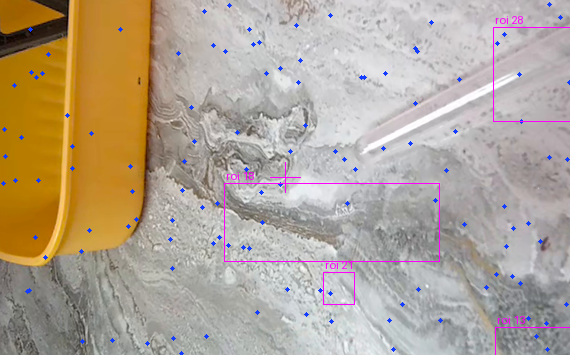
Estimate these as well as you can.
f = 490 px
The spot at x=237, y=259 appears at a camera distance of 11.9 inches.
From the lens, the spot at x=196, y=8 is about 13.7 inches away.
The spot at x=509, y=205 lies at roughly 7.4 inches from the camera.
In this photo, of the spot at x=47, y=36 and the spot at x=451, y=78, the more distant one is the spot at x=47, y=36.
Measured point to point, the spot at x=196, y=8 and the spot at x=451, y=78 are 8.0 inches apart.
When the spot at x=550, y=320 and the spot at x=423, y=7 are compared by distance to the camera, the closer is the spot at x=550, y=320.
